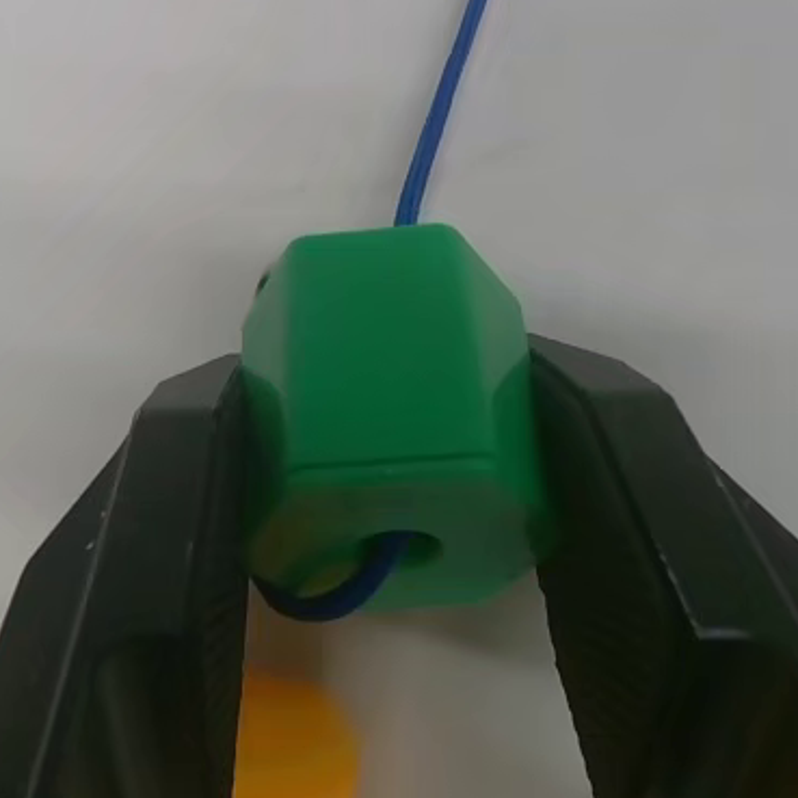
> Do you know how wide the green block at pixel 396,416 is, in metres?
0.027 metres
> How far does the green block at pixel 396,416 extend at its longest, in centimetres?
4.1 centimetres
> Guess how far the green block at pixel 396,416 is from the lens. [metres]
0.076 metres
